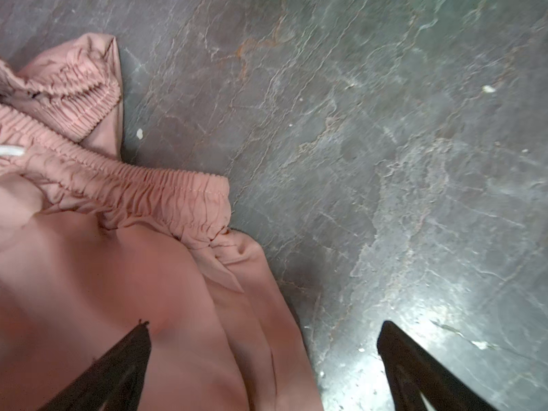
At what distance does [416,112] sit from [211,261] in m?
0.15

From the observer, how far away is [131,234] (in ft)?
0.39

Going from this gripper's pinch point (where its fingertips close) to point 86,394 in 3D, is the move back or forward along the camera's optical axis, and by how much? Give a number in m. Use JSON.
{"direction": "back", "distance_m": 0.033}

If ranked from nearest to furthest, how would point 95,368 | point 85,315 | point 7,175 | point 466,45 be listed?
point 95,368
point 85,315
point 7,175
point 466,45

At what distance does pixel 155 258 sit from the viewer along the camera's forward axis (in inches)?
4.47

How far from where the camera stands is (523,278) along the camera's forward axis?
133 millimetres

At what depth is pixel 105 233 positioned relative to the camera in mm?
126

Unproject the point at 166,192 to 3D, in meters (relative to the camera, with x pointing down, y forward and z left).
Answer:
(-0.007, 0.131, 0.062)

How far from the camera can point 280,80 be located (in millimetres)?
162

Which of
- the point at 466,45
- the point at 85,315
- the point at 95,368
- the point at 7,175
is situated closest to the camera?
the point at 95,368

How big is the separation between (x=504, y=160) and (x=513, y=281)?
0.211 feet

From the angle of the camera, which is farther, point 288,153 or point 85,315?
point 288,153

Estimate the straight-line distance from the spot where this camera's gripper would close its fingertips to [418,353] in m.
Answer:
0.05

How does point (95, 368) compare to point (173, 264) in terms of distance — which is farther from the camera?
point (173, 264)

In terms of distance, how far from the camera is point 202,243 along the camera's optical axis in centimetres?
12.8

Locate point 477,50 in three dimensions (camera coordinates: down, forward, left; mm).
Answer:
(-92, 151, -128)

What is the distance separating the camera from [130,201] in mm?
133

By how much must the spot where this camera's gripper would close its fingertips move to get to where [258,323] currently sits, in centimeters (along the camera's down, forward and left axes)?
(0.9, 3.1, 0.4)

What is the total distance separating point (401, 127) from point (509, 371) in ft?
0.45

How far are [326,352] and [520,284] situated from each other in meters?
0.11

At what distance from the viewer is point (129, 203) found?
0.13 meters

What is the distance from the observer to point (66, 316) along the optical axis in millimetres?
105

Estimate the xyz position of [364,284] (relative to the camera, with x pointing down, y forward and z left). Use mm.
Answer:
(44, 140, -53)

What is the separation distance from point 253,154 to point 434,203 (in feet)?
0.38

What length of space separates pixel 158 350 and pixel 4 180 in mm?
131

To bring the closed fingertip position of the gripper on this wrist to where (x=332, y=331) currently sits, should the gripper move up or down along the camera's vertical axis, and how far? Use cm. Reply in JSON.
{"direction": "down", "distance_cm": 1.9}
